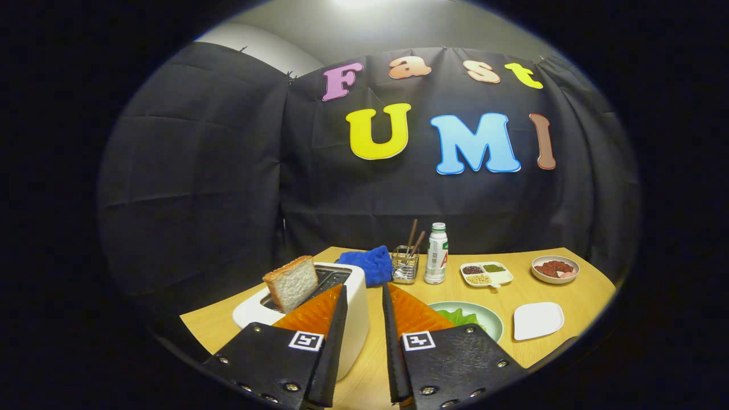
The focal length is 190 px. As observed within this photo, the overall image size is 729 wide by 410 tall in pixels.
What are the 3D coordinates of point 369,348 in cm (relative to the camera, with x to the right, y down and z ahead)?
(-0.1, 29.5, 26.2)

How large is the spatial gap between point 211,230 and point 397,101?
3.629ft

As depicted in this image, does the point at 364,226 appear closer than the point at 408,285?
No

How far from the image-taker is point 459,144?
654mm

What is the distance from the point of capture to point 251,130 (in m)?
0.748

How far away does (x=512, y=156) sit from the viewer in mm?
566

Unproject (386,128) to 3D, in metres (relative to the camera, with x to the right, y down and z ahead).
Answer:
(0.076, -0.437, 0.765)

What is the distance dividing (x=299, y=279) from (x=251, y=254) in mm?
820

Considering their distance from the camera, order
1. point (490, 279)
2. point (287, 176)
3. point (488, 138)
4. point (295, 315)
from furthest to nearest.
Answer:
point (287, 176), point (488, 138), point (490, 279), point (295, 315)

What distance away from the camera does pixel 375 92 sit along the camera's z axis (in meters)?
0.767

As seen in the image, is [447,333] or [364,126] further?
[364,126]

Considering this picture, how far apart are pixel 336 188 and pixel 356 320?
74.2cm

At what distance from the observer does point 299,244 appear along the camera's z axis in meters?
1.023

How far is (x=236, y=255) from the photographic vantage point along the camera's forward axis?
2.424ft

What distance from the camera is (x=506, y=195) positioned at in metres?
0.609

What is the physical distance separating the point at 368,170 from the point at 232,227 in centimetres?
73.4

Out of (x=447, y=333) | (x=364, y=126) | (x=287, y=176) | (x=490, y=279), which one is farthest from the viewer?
(x=287, y=176)

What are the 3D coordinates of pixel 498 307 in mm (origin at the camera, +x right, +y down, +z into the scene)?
(319, 273, 322)

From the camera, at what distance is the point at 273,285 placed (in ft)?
0.593

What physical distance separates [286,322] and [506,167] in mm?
831

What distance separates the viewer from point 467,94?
59.3 centimetres

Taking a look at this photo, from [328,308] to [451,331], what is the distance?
7.5cm

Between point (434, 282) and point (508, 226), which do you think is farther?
point (508, 226)
